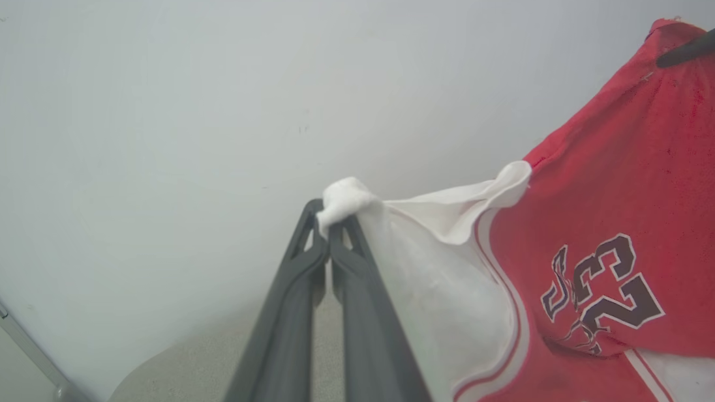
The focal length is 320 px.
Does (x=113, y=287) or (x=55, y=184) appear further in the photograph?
(x=113, y=287)

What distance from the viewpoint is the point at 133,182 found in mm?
557

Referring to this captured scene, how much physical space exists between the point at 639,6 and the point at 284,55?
81.8cm

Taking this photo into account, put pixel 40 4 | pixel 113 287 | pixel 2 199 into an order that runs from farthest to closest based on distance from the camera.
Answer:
pixel 113 287
pixel 2 199
pixel 40 4

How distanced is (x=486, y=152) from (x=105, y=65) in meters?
0.76

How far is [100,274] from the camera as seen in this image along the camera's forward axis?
60.5cm

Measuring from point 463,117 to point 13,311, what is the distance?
1.00 m

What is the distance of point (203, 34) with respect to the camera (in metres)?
0.50

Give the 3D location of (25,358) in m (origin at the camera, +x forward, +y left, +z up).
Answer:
(0.586, 0.656, -0.314)

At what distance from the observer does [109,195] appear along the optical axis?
55.3 cm

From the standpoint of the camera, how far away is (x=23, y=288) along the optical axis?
0.57 metres

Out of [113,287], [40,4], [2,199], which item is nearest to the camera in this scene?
[40,4]

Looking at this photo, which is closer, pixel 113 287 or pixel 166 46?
pixel 166 46

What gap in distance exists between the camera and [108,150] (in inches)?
20.65

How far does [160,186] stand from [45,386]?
499 mm

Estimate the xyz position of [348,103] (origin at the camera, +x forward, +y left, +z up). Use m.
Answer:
(0.609, 0.018, 0.188)

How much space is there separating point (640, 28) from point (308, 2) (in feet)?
2.56

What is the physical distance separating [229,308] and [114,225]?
11.51 inches

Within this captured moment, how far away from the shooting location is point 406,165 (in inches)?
27.23

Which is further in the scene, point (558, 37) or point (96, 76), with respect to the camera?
point (558, 37)

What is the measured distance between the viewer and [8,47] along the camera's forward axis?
0.43 meters

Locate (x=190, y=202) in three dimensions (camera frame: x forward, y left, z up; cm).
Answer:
(59.9, 31.9, -0.2)

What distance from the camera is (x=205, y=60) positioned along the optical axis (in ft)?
1.69
